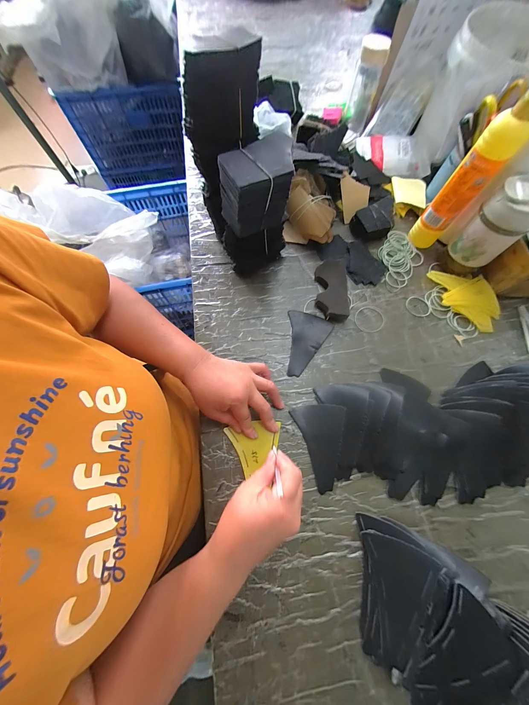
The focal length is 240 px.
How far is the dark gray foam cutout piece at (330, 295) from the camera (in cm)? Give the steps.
Edge pixels: (332, 259), (333, 321)
Real size ~ 11.8 cm
Size in the image = sqrt((333 - 332)**2 + (321 - 259)**2) = 62 px
Depth = focal length * real size / size in the image = 240 * 11.8 / 62 = 45.7 cm
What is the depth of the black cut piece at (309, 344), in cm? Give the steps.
Edge pixels: (297, 310), (297, 377)
Real size ~ 12.0 cm
Size in the image = 377 - 310 = 67 px
Depth = focal length * real size / size in the image = 240 * 12.0 / 67 = 43.0 cm
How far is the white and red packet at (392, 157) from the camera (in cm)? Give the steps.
Edge pixels: (357, 153), (426, 157)
Real size ~ 16.5 cm
Size in the image = sqrt((426 - 357)**2 + (157 - 153)**2) = 69 px
Depth = focal length * real size / size in the image = 240 * 16.5 / 69 = 57.4 cm
